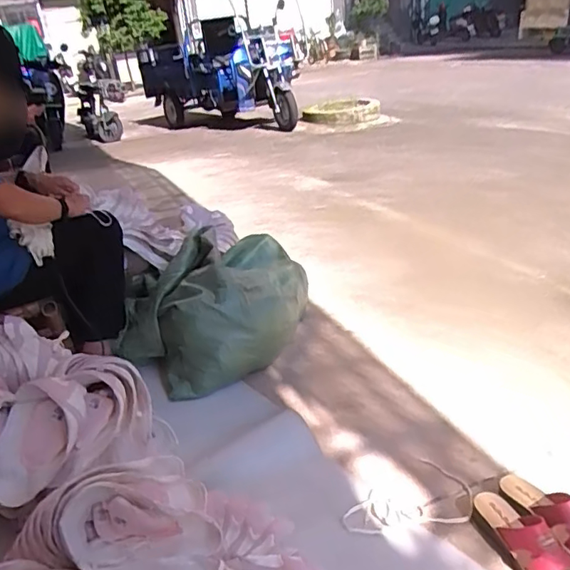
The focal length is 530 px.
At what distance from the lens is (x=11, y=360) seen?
106.4cm

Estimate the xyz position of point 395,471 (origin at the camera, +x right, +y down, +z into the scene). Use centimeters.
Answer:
(23.3, 39.4, 110.7)

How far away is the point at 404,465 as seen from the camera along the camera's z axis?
3.685 ft

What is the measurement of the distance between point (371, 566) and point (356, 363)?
623 millimetres

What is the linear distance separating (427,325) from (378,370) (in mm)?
402

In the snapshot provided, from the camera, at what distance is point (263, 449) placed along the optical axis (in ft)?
3.812

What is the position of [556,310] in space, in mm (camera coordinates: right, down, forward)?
(862, 84, 1731)

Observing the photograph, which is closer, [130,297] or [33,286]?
[33,286]

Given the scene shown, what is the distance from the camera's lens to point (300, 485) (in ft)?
3.608

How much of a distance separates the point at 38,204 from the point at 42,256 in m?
0.186

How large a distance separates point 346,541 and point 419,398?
0.484m

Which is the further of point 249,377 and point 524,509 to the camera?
point 249,377

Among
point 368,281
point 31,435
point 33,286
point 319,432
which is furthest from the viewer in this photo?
point 368,281

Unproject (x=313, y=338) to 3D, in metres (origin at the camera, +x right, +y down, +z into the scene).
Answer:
(0.083, 0.162, 1.599)

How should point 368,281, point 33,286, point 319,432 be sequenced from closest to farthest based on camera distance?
point 319,432
point 33,286
point 368,281

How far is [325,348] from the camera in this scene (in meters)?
1.566

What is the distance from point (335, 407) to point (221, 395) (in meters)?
0.297

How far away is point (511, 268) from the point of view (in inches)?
77.99

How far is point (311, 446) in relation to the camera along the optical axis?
115.9 centimetres

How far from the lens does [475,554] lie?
91.1cm

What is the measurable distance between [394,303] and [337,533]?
103.2 cm

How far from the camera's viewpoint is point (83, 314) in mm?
1418

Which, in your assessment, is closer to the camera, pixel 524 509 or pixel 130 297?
pixel 524 509
